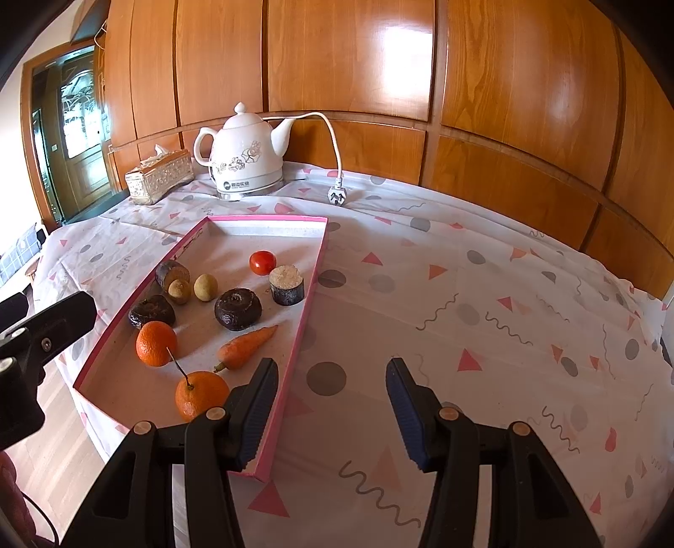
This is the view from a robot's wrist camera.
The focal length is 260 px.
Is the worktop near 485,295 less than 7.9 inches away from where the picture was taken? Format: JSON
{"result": false}
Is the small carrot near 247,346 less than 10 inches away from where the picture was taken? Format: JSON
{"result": true}
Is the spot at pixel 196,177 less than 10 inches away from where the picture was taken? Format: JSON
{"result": false}
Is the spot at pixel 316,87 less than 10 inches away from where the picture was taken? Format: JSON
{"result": false}
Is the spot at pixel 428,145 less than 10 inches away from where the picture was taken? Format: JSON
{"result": false}
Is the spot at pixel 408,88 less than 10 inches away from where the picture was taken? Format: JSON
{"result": false}
